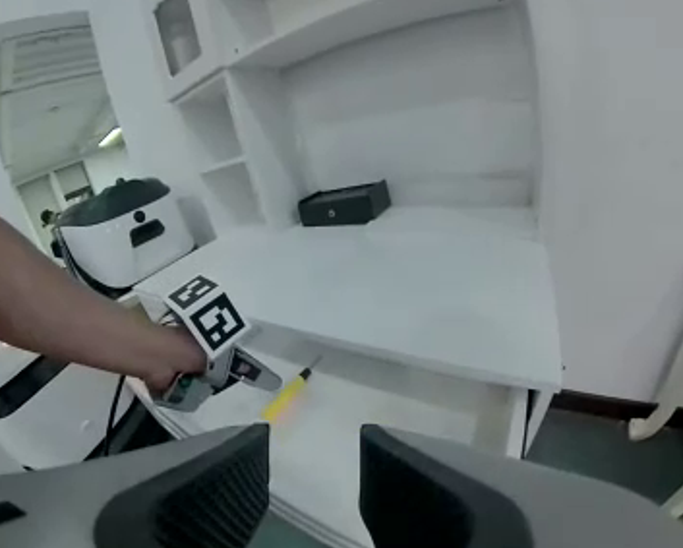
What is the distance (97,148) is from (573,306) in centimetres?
638.7

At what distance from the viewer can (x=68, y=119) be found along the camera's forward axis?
2.884 metres

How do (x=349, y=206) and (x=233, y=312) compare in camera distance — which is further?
(x=349, y=206)

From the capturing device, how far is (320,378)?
50.4 cm

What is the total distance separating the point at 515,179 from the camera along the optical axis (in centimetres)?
68.7

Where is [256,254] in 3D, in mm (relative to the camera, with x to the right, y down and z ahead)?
(-230, -54, 772)

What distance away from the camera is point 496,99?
0.626 meters

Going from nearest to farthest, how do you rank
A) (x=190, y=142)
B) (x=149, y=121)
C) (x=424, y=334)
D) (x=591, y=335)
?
1. (x=424, y=334)
2. (x=591, y=335)
3. (x=190, y=142)
4. (x=149, y=121)

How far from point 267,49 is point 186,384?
0.766 m

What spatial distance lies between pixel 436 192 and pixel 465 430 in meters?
0.640

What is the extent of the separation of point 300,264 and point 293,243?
15.9 centimetres

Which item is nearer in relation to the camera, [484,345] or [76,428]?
[484,345]

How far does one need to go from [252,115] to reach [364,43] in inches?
14.60

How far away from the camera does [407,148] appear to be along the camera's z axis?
79.3 cm

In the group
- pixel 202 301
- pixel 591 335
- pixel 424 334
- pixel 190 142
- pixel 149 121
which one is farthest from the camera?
pixel 149 121

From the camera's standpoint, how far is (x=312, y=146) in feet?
3.051

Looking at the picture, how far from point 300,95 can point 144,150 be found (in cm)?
118.0

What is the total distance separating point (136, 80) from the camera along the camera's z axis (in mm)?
1204

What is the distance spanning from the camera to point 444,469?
0.066 m

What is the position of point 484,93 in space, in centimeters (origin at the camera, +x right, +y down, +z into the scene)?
(35.6, -44.4, 63.2)

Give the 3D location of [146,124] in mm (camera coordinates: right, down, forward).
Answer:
(-1056, -838, 1325)

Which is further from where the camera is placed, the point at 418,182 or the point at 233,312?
the point at 418,182

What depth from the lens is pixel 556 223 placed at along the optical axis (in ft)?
1.811
